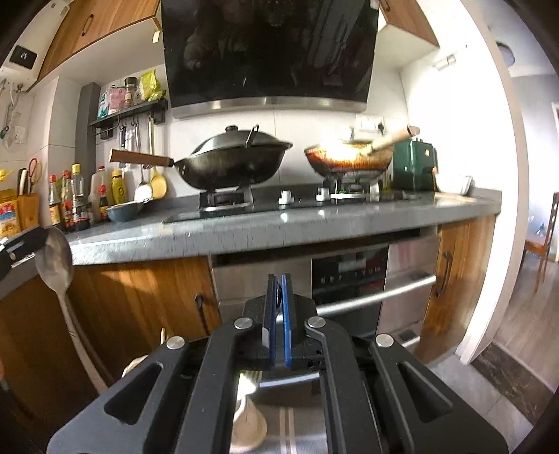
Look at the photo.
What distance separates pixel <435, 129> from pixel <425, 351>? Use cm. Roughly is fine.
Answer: My estimate is 102 centimeters.
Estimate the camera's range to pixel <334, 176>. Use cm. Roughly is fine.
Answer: About 65 centimeters from the camera.
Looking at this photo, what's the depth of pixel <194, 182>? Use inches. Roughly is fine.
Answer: About 22 inches.
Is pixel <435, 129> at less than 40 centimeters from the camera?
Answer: No.
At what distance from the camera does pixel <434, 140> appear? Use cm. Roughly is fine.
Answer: The camera is 80 centimeters from pixel <434, 140>.
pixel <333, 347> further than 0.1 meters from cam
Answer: No.
